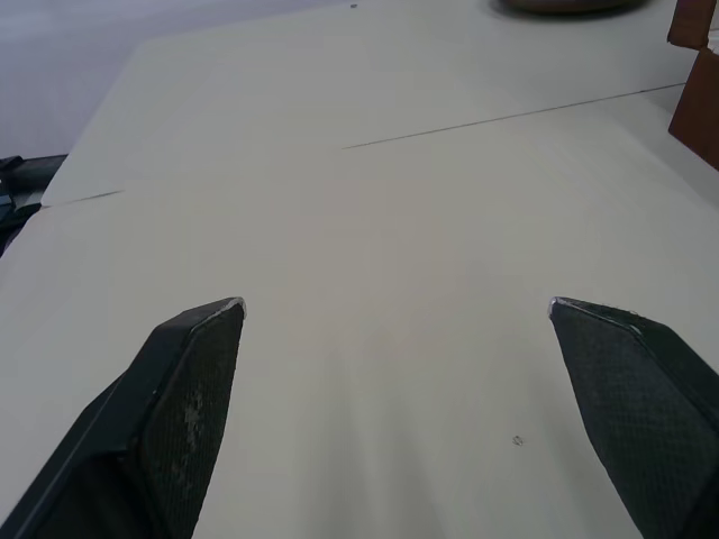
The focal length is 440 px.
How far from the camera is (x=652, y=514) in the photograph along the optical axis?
67 mm

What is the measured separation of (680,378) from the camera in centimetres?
6.2

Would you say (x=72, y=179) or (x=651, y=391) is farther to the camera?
(x=72, y=179)

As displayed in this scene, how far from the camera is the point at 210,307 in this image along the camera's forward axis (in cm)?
8.9

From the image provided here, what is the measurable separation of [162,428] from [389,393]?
0.124 metres

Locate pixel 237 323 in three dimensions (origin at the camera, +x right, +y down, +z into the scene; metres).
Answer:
(-0.026, 0.012, 0.097)

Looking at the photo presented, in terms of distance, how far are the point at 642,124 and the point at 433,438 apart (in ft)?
0.851

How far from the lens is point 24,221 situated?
1.190ft

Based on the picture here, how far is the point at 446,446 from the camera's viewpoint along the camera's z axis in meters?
0.156

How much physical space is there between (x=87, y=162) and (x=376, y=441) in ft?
1.190

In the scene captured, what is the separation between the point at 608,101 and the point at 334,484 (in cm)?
31.5

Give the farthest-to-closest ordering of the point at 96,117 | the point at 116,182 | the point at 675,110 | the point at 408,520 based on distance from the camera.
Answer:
1. the point at 96,117
2. the point at 116,182
3. the point at 675,110
4. the point at 408,520

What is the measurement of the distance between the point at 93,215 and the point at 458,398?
0.287 metres

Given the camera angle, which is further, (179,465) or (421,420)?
(421,420)

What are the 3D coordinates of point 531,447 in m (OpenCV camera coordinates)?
(0.057, 0.059, 0.145)

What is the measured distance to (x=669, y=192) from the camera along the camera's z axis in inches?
9.43

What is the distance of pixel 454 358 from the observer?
7.05 inches

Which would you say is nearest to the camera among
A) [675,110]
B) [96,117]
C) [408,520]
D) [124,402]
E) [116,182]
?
[124,402]

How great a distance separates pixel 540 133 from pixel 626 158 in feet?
0.185

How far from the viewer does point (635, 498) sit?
70 millimetres

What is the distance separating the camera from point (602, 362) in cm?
8.0

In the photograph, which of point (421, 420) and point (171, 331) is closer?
point (171, 331)

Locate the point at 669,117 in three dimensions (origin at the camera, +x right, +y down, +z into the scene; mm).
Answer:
(206, -100, 292)
